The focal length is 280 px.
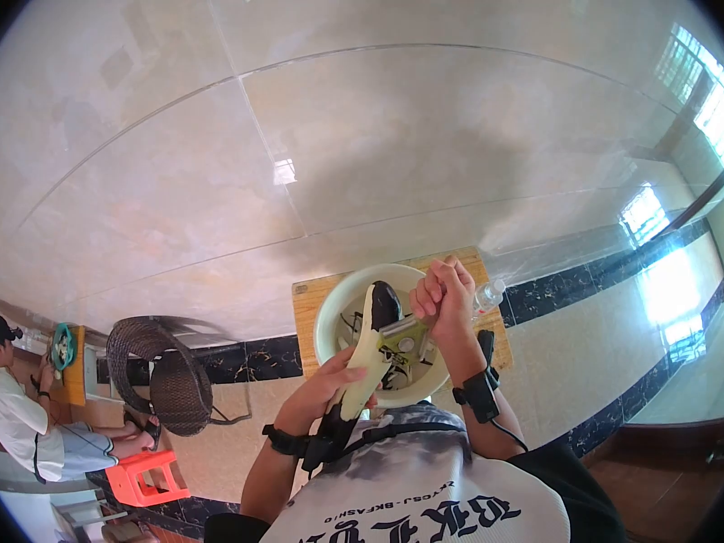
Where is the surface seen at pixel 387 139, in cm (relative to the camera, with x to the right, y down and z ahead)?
(4.0, -20.3, 39.5)

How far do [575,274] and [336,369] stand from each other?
6.763 ft

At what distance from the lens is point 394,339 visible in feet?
1.268

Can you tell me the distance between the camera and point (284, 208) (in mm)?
498

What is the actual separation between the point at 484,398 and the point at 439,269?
0.187m

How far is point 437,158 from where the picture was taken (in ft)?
1.471

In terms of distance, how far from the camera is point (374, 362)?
0.395 m

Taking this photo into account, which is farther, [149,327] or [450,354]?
[149,327]

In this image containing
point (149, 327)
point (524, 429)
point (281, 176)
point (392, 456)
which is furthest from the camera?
point (524, 429)

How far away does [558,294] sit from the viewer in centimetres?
158.4

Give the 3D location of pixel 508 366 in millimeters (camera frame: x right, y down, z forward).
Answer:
(432, 282, 710)

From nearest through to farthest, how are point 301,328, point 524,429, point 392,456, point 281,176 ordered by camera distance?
point 392,456 < point 281,176 < point 301,328 < point 524,429

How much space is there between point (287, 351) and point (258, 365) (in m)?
0.196

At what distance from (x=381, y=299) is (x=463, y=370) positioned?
165mm

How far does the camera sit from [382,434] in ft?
1.442

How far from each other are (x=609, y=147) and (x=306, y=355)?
1049mm

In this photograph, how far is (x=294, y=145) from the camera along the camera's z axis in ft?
1.225

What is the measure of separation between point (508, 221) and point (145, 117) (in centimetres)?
90.2

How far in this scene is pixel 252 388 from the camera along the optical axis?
142.4cm

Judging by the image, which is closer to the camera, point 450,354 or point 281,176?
point 450,354

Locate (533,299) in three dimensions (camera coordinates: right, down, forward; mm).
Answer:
(1128, 185, 1580)

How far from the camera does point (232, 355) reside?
1512mm

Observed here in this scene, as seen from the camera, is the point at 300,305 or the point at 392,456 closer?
the point at 392,456
